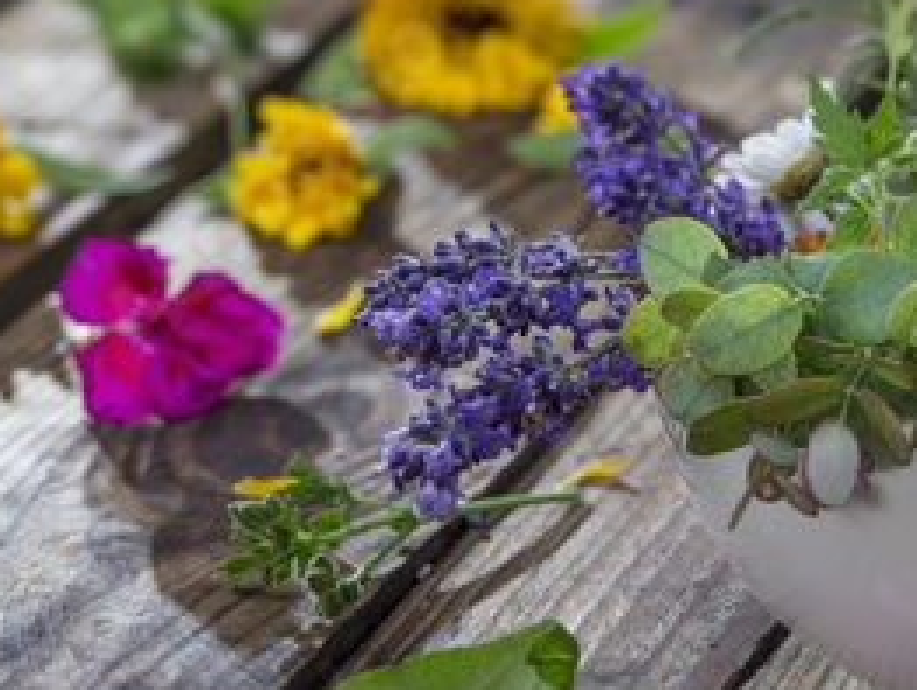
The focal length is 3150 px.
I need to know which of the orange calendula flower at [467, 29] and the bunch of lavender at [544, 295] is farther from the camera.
The orange calendula flower
